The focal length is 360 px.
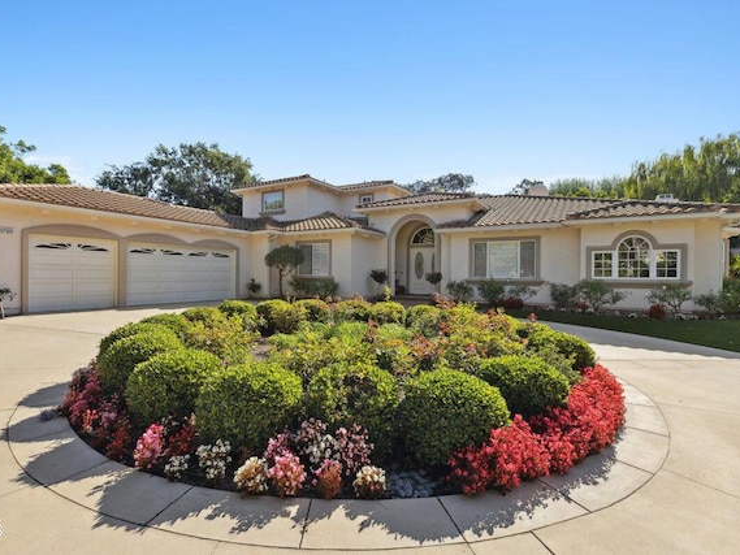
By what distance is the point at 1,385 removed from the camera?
5170mm

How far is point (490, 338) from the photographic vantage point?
5.07 meters

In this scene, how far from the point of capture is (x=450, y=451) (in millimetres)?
3147

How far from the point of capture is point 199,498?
278 centimetres

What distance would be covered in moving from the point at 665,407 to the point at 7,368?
10.1 meters

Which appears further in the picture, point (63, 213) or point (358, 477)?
point (63, 213)

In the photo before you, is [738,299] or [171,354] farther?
[738,299]

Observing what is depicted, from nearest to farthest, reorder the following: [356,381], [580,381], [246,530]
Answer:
[246,530] < [356,381] < [580,381]

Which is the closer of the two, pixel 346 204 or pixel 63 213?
pixel 63 213

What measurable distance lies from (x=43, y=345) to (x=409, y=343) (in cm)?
795

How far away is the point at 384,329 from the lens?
7.22 meters

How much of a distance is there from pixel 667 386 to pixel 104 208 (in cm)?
1680

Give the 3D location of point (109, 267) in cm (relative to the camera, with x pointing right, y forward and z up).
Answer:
(-1016, 1385, 41)

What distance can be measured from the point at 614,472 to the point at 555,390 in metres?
0.83

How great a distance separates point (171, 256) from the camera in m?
15.9

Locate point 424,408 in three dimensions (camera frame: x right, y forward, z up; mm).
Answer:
(492, 3286, -1191)

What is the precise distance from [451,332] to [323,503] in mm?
3479

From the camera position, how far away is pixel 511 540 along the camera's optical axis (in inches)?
95.9

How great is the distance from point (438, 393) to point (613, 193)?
4675 centimetres

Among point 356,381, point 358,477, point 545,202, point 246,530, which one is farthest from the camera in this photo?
point 545,202

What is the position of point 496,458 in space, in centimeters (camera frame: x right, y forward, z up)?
(104, 302, -150)

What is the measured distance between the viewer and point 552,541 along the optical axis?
2434mm

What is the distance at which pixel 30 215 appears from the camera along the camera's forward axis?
11751mm
